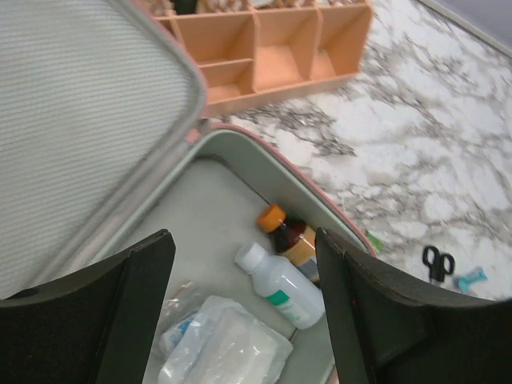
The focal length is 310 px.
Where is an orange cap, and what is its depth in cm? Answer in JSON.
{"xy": [273, 216], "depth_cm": 31.8}
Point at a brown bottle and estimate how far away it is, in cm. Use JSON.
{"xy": [292, 236], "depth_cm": 31.7}
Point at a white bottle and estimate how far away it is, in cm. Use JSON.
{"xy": [278, 282], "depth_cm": 29.9}
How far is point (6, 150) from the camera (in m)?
0.193
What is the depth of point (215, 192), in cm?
33.5
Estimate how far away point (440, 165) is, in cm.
50.6
